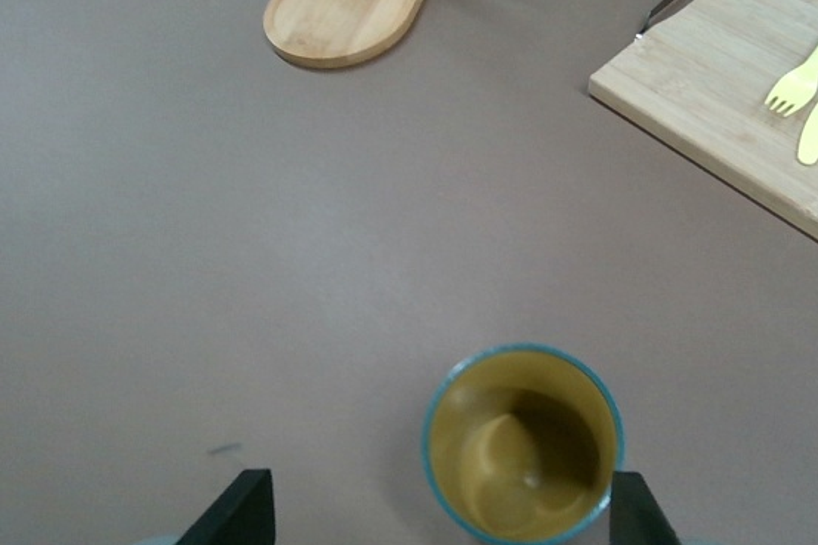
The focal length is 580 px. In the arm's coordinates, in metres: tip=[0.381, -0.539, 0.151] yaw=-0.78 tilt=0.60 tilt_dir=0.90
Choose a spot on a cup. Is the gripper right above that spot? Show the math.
Cup: at (521, 445)
Spot straight below the gripper: (467, 532)
Offset right in the picture ≈ 0.022 m
Offset up in the picture ≈ 0.053 m
Picture right, in the arm's axes = (cos(yaw), sin(yaw)) = (cos(-0.78), sin(-0.78)) = (0.711, -0.703)
Picture up, in the arm's axes = (-sin(yaw), cos(yaw)) = (0.703, 0.711)
Move = offset right × picture right + offset up × picture up = 0.022 × (0.711, -0.703) + 0.053 × (0.703, 0.711) = (0.053, 0.022) m
Goal = tip + move = (0.381, -0.539) + (0.053, 0.022) = (0.434, -0.517) m
Length of the move = √(0.053² + 0.022²) = 0.057 m
Lined up (within 0.02 m)? 0.057 ≥ 0.02, so no
